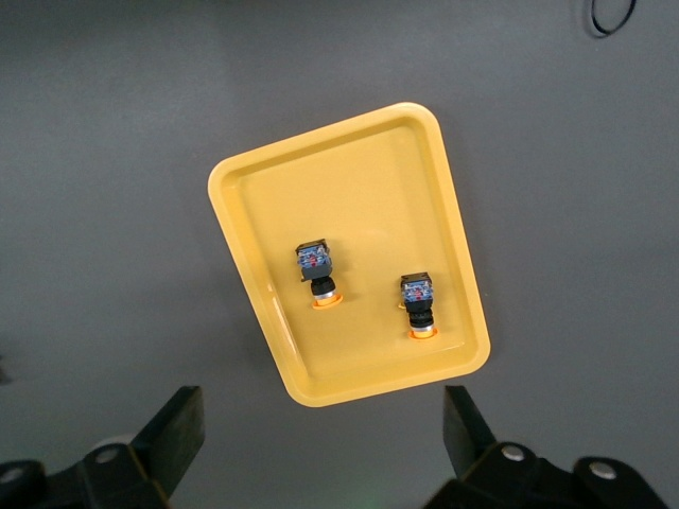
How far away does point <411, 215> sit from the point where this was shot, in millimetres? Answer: 486 millimetres
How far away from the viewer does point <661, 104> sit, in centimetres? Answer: 43.5 centimetres
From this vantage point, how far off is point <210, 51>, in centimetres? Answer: 45.0 centimetres
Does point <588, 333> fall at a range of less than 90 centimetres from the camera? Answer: Yes
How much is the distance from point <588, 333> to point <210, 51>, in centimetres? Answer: 56.4 centimetres
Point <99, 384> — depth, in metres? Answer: 0.591 metres
